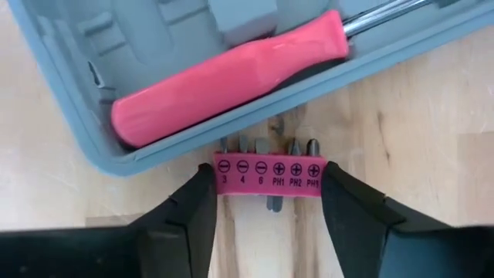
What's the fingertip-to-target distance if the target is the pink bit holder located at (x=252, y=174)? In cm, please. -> 0.9 centimeters
